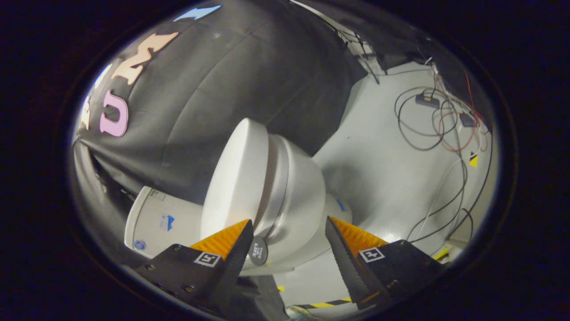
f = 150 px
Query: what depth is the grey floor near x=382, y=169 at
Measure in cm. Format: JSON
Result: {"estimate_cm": 39.2}
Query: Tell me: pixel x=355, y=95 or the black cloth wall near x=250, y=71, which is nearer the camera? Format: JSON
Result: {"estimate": "black cloth wall near x=250, y=71"}
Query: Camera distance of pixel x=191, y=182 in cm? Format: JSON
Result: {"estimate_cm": 71.9}
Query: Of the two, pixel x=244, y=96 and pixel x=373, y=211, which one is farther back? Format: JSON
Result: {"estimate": "pixel x=244, y=96"}
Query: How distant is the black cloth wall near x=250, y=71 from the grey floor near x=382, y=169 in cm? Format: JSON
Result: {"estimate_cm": 64.9}
